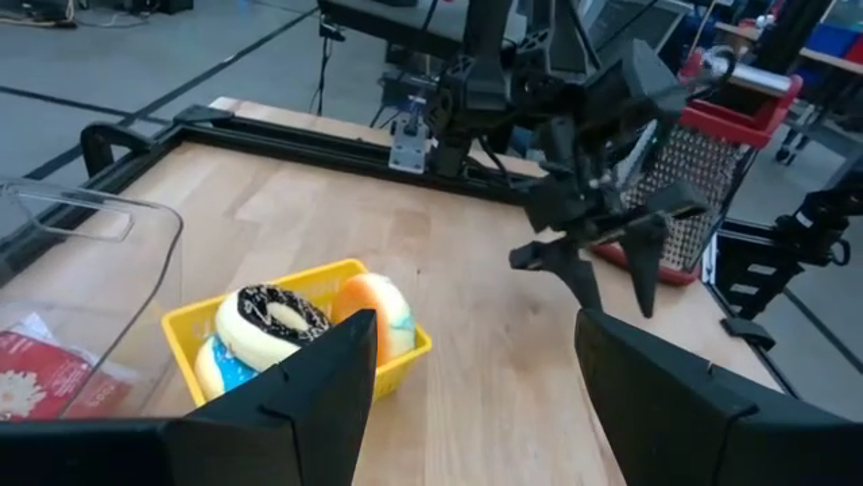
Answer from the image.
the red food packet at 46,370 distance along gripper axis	4.7 inches.
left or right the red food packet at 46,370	Left.
